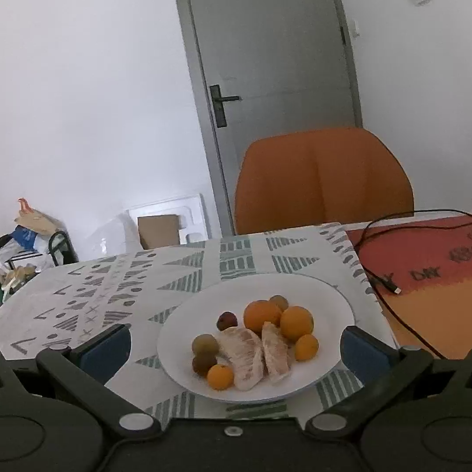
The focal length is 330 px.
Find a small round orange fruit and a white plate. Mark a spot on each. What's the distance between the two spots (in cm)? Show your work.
Small round orange fruit: at (220, 376), depth ≈ 29.7 cm
White plate: at (196, 316), depth ≈ 39.1 cm
Gap across the image ≈ 5.2 cm
Depth gap = 39.1 - 29.7 = 9.4 cm
Total distance = √(gap across the image² + depth gap²) = √(5.2² + 9.4²) = 10.7 cm
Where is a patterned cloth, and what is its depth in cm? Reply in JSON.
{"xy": [68, 304], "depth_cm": 52.2}
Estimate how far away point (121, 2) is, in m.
1.414
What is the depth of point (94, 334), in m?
0.439
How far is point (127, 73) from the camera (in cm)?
160.0
